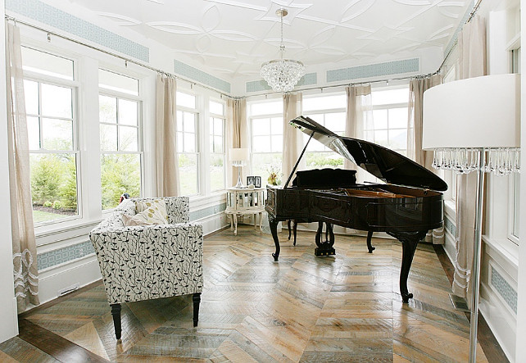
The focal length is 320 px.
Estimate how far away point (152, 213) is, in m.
3.61
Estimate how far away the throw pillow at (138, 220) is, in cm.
277.9
